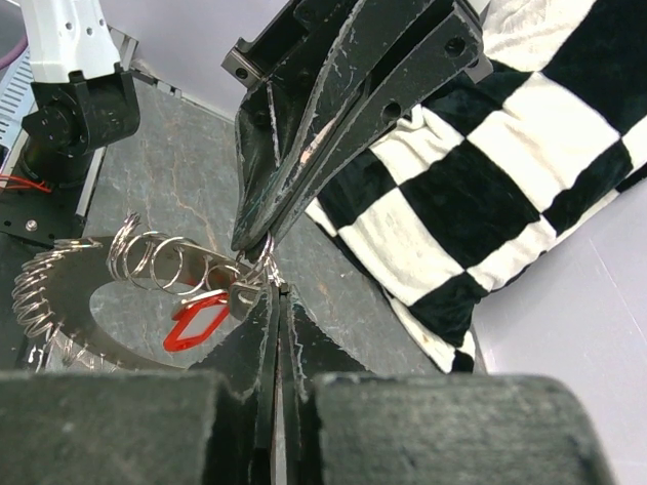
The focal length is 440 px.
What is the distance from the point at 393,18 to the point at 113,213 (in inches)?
16.92

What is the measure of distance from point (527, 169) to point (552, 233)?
117mm

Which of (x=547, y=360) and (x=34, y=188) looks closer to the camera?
(x=34, y=188)

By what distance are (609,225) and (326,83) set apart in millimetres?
765

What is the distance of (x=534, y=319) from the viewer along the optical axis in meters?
0.814

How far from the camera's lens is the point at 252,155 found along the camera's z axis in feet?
0.651

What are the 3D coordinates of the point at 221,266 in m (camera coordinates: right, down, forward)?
(-0.039, 0.009, 0.167)

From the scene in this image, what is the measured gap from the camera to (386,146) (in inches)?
28.05

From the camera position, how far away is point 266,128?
0.204 m

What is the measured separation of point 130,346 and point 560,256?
0.726m

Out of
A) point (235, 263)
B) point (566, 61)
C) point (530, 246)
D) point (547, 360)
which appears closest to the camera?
point (235, 263)

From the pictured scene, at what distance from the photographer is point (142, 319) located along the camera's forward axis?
450 millimetres

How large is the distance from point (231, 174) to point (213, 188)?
0.047 meters

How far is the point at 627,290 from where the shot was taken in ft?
2.362

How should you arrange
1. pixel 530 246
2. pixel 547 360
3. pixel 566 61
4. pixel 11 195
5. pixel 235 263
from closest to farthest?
pixel 235 263
pixel 11 195
pixel 566 61
pixel 530 246
pixel 547 360

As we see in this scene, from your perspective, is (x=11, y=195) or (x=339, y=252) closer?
(x=11, y=195)

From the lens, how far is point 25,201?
42.3 centimetres

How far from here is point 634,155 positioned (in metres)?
0.672

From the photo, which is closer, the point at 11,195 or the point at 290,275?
the point at 11,195

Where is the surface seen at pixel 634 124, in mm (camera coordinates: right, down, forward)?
(421, -161, 639)

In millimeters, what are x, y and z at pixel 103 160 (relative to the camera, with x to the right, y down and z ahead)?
(-274, -102, 527)

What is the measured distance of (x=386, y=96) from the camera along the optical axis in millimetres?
177

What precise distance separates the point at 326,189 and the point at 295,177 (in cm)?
56.8
